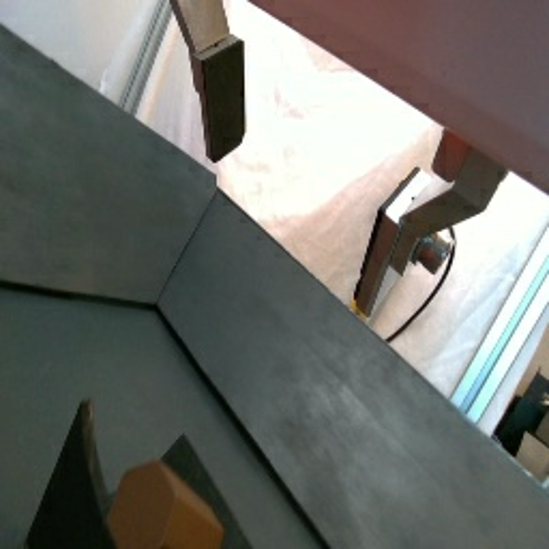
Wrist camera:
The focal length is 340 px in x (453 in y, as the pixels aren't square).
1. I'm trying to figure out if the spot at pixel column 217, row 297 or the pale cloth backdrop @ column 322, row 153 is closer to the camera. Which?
the spot at pixel column 217, row 297
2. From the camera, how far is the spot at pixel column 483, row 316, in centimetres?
approx. 48.1 centimetres
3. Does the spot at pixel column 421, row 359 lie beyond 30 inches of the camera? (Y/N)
N
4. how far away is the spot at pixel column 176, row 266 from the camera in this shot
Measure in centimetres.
approx. 52.2 centimetres
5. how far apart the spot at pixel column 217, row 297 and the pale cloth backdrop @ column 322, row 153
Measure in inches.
approx. 11.0 inches
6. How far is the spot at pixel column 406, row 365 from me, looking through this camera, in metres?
approx. 0.434 metres
